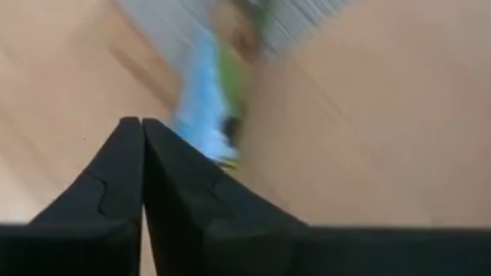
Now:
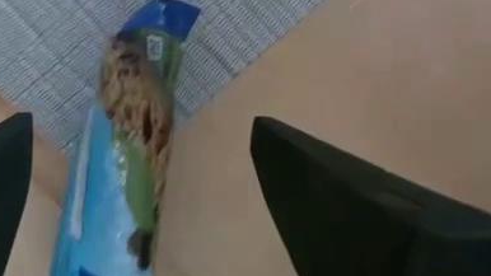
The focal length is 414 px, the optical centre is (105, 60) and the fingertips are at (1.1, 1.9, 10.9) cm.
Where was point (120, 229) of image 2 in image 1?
[212, 109]
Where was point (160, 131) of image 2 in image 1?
[251, 52]
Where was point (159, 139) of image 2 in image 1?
[250, 57]
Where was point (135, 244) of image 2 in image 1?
[225, 127]
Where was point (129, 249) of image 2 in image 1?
[220, 129]
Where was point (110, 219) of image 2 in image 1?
[205, 100]
